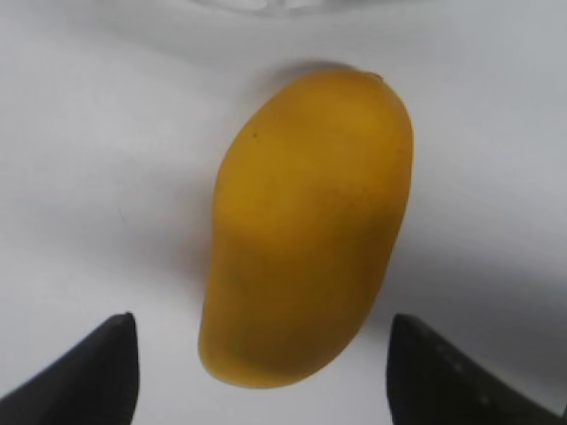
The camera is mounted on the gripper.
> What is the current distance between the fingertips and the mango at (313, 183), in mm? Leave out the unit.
55
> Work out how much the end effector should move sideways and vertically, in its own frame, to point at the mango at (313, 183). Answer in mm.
right 16 / up 34
